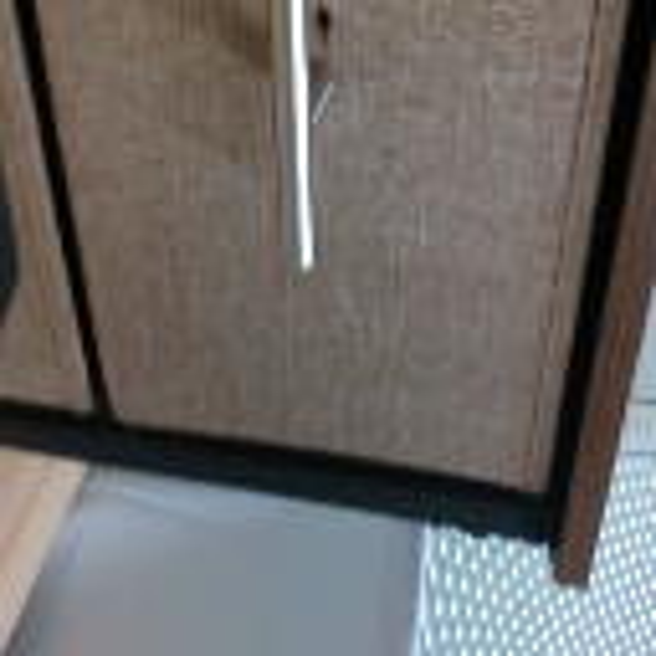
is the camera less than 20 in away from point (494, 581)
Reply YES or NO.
NO
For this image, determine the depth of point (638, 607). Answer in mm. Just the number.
941
